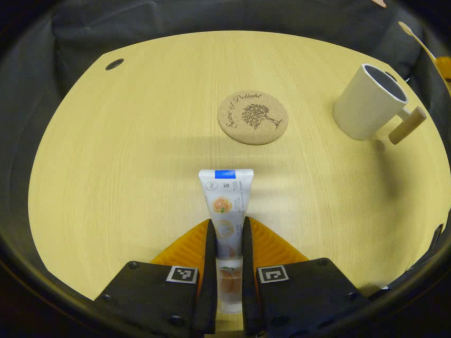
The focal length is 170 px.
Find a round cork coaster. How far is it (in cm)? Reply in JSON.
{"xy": [253, 113], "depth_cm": 22.9}
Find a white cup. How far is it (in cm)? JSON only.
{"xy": [365, 112], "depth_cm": 16.2}
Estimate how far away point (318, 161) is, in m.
0.196
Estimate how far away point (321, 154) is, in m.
0.200
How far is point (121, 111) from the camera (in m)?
0.240
